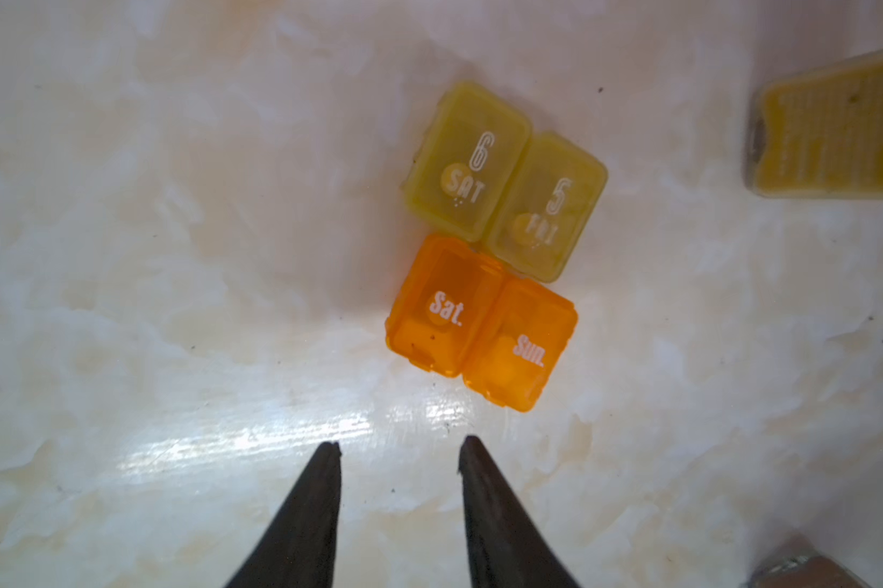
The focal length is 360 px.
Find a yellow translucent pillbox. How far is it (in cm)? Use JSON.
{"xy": [500, 177], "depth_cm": 12.0}
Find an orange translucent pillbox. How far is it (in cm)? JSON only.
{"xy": [483, 324], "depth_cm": 12.4}
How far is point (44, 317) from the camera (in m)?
0.128
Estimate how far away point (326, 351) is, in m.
0.142
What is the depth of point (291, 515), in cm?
7.0
